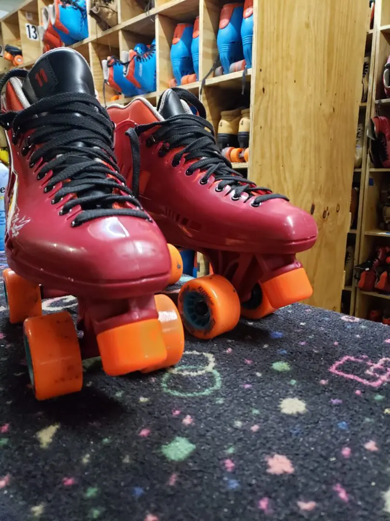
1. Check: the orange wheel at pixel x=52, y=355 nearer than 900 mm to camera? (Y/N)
Y
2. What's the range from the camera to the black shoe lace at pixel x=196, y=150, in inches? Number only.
23
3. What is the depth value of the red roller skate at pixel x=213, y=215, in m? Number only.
0.54
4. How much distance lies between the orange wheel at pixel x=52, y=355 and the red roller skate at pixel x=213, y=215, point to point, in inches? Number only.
8
